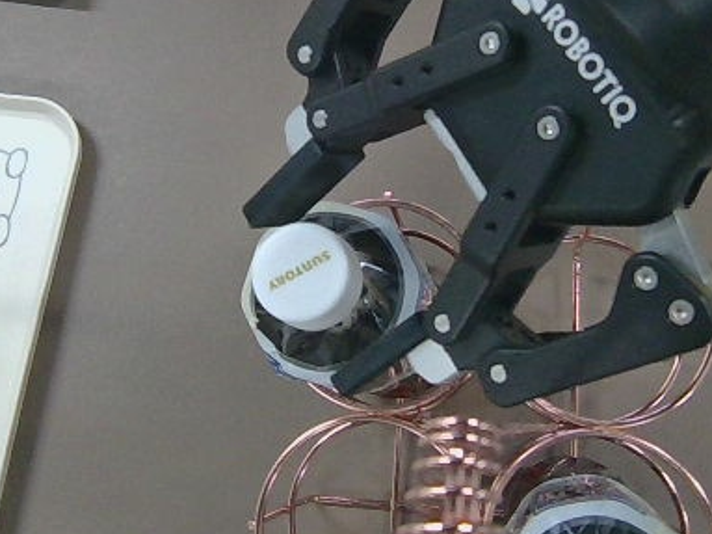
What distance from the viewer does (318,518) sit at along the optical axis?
454 mm

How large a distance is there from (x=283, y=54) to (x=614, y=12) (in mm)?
353

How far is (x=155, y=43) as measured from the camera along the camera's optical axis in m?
0.52

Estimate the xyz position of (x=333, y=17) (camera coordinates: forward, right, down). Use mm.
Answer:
(232, -6, -68)

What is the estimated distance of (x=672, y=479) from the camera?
0.44m

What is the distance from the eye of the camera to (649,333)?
0.20 meters

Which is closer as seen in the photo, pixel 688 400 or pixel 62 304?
pixel 688 400

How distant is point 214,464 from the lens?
0.46m

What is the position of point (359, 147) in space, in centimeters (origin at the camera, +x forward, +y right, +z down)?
(24.4, 0.1, -3.4)

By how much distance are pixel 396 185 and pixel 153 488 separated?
0.21 metres

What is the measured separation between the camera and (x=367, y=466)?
457mm

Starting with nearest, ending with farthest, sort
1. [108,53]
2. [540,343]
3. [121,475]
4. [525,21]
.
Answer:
[525,21]
[540,343]
[121,475]
[108,53]

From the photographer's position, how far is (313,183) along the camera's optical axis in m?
0.25

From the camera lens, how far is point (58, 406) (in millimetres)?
478

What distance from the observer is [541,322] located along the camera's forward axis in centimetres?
46.4

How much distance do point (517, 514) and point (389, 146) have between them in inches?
8.48

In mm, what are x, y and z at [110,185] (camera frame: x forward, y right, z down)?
(502, -142, -48)

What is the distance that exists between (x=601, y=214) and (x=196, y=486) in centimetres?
32.4

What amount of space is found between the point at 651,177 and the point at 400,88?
66mm

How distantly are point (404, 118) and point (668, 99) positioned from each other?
6.9 centimetres

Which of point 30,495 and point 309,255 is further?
point 30,495

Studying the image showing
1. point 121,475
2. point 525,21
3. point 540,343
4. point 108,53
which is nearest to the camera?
point 525,21

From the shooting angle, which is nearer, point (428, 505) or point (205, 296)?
point (428, 505)
